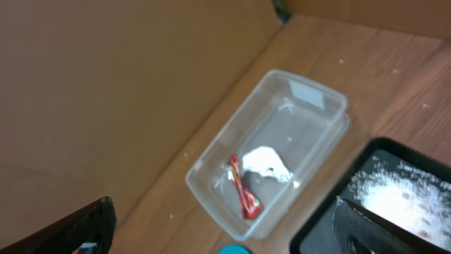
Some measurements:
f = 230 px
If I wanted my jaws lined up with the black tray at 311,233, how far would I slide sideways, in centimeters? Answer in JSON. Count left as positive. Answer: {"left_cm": -16.2}
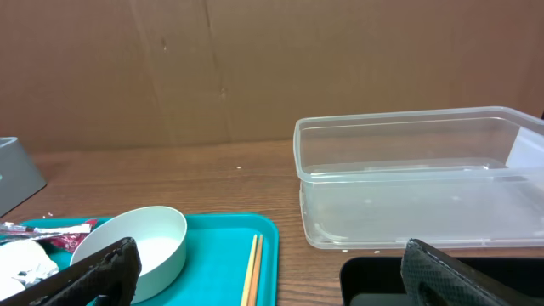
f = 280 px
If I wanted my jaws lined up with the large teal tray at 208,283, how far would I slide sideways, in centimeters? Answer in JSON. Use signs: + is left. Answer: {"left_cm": 6.8}
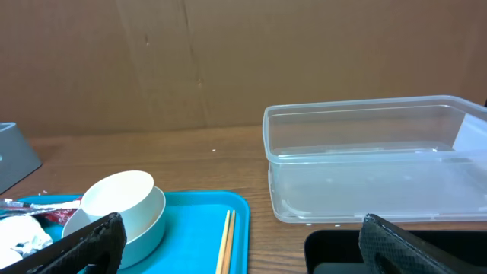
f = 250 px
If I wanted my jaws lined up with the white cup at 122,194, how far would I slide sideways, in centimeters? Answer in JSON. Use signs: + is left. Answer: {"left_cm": 13.9}
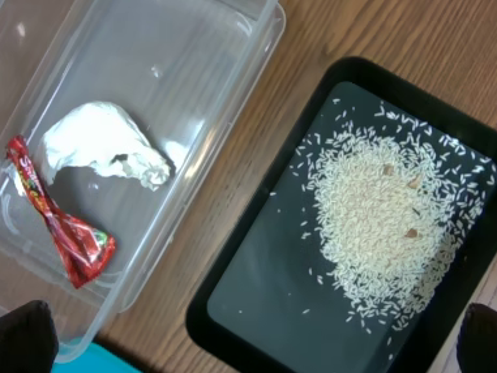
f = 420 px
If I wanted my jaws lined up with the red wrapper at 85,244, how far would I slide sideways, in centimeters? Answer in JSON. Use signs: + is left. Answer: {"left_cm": 15.1}
